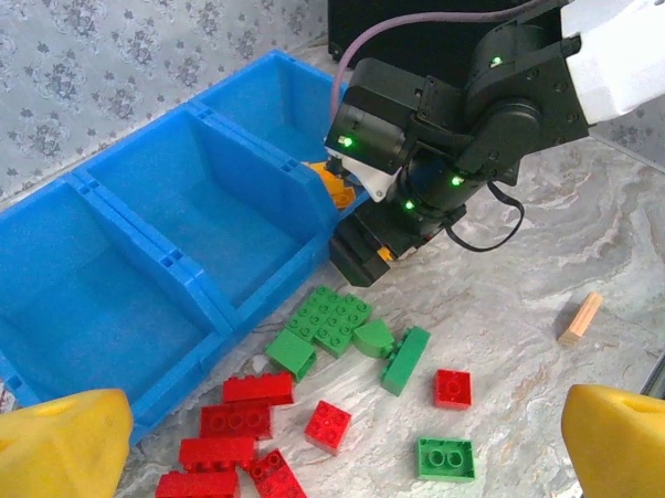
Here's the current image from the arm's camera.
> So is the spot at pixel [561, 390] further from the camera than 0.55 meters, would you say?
No
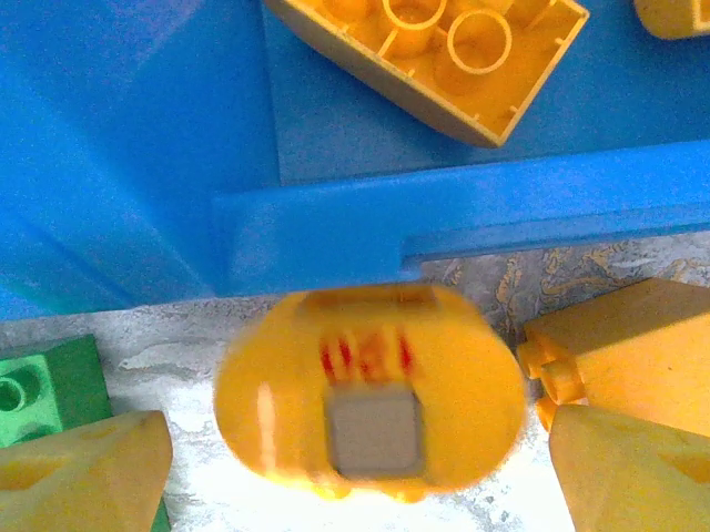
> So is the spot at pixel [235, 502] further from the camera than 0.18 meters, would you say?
No
